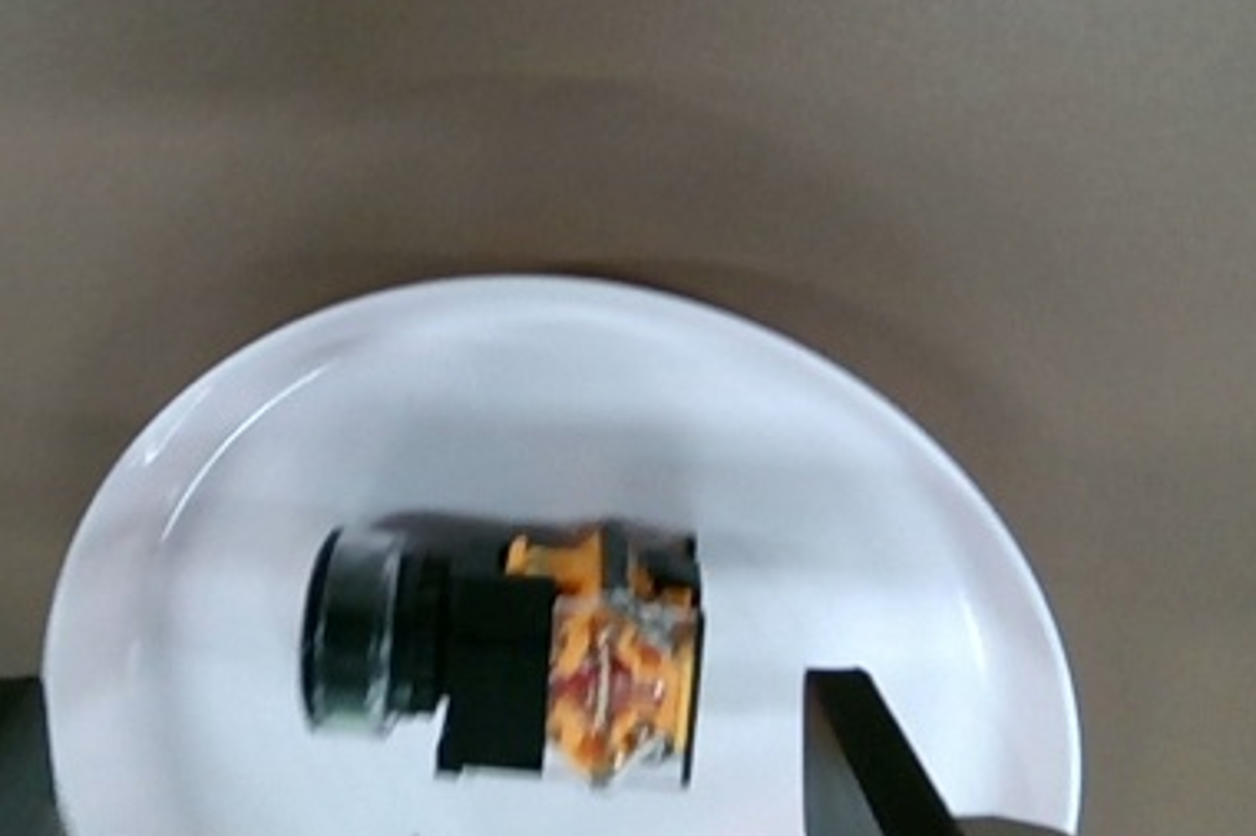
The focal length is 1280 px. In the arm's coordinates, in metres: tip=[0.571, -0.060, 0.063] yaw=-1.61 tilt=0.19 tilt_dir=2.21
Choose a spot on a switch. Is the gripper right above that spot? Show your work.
Switch: at (507, 652)
Where the gripper would land: (504, 463)
Offset right in the picture ≈ 0.003 m
Offset up in the picture ≈ -0.025 m
Picture right, in the arm's axes = (cos(yaw), sin(yaw)) = (cos(-1.61), sin(-1.61)) = (-0.039, -0.999)
Picture up, in the arm's axes = (-sin(yaw), cos(yaw)) = (0.999, -0.039)
Move = offset right × picture right + offset up × picture up = 0.003 × (-0.039, -0.999) + (-0.025) × (0.999, -0.039) = (-0.025, -0.002) m
New position = tip + move = (0.571, -0.060) + (-0.025, -0.002) = (0.546, -0.062) m
Length of the move = √((-0.025)² + (-0.002)²) = 0.025 m
Lined up (within 0.02 m)? 0.025 ≥ 0.02, so no
